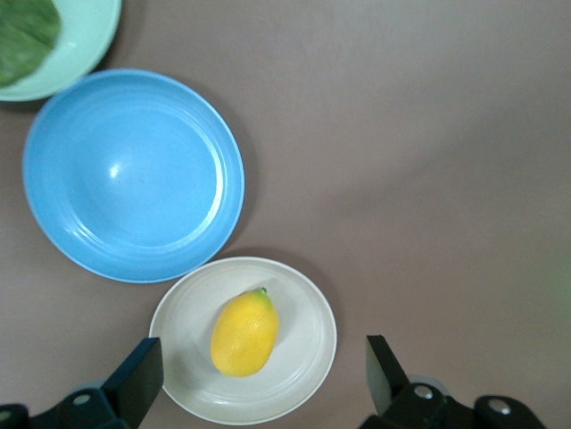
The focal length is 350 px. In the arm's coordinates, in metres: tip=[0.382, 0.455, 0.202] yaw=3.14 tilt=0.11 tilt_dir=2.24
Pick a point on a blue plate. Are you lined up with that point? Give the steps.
Blue plate: pixel (134, 169)
Going straight down, the gripper lands at: (262, 234)
Gap right in the picture ≈ -0.118 m
Gap up in the picture ≈ 0.071 m
Picture right, in the arm's axes = (cos(yaw), sin(yaw)) = (cos(3.14), sin(3.14)) = (-1.000, 0.002)
Picture up, in the arm's axes = (-sin(yaw), cos(yaw)) = (-0.002, -1.000)
Move = gap right × picture right + gap up × picture up = -0.118 × (-1.000, 0.002) + 0.071 × (-0.002, -1.000) = (0.118, -0.071) m
Goal = tip + move = (0.382, 0.455) + (0.118, -0.071) = (0.500, 0.384) m
Length of the move = √(0.118² + (-0.071)²) = 0.138 m
Lined up (within 0.02 m)? 0.138 ≥ 0.02, so no
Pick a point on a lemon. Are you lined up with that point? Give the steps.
Lemon: pixel (246, 326)
Going straight down, the gripper lands at: (262, 234)
Gap right in the picture ≈ -0.016 m
Gap up in the picture ≈ -0.069 m
Picture right, in the arm's axes = (cos(yaw), sin(yaw)) = (cos(3.14), sin(3.14)) = (-1.000, 0.002)
Picture up, in the arm's axes = (-sin(yaw), cos(yaw)) = (-0.002, -1.000)
Move = gap right × picture right + gap up × picture up = -0.016 × (-1.000, 0.002) + (-0.069) × (-0.002, -1.000) = (0.016, 0.069) m
Goal = tip + move = (0.382, 0.455) + (0.016, 0.069) = (0.398, 0.524) m
Length of the move = √(0.016² + 0.069²) = 0.071 m
Lined up (within 0.02 m)? 0.071 ≥ 0.02, so no
